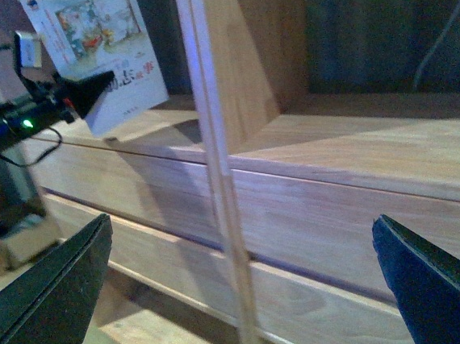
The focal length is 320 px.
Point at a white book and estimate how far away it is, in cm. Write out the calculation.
Pixel: (96, 26)
Endpoints: (56, 67), (143, 21)
Span in pixels = √((143 - 56)² + (67 - 21)²) = 98 px
True span ≈ 13.7 cm
Distance = focal length · true span / span in pixels = 320 · 13.7 / 98 = 44.7 cm
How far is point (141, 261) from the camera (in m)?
0.682
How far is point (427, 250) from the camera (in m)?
0.079
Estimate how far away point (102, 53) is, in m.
0.443
